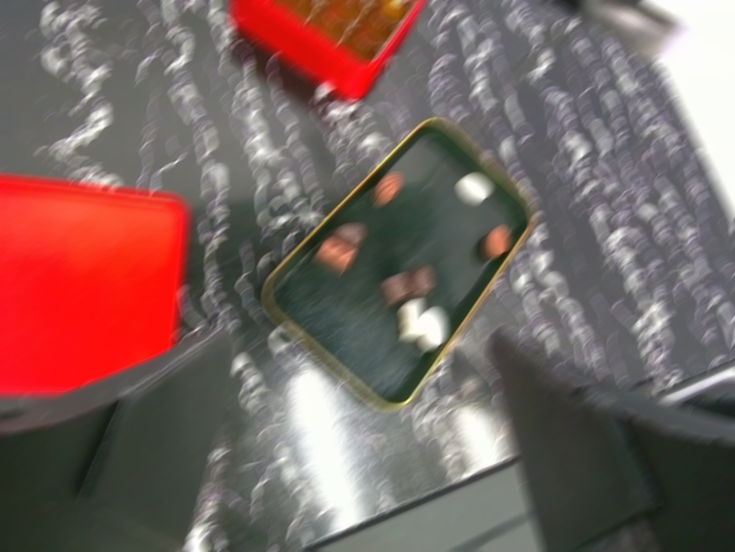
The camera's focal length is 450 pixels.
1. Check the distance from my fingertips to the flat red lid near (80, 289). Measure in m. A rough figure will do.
0.35 m
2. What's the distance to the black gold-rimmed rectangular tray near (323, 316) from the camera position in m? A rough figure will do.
0.45 m
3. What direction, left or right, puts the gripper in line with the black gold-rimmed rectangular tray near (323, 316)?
Left
